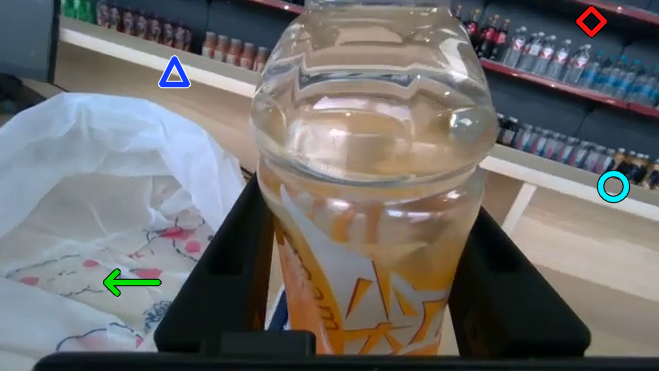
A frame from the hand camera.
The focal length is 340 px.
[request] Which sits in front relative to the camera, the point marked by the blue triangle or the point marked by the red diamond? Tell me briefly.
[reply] Should be the point marked by the blue triangle.
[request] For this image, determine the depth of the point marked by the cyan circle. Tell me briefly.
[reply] Maybe 19.7 inches.
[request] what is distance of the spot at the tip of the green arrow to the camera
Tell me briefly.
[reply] Around 12.9 inches.
